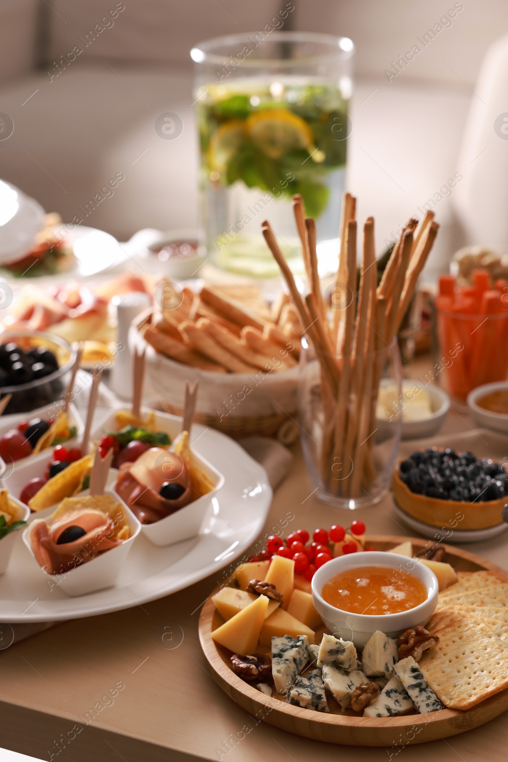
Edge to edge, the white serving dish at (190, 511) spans 6.3 centimeters.
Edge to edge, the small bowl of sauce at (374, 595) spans 7.7 centimeters.
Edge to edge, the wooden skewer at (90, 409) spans 0.5 centimeters.
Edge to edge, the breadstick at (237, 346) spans 1.3 centimeters.
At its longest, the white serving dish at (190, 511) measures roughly 9.4 centimeters.
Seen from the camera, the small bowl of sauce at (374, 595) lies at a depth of 70.0 centimeters.
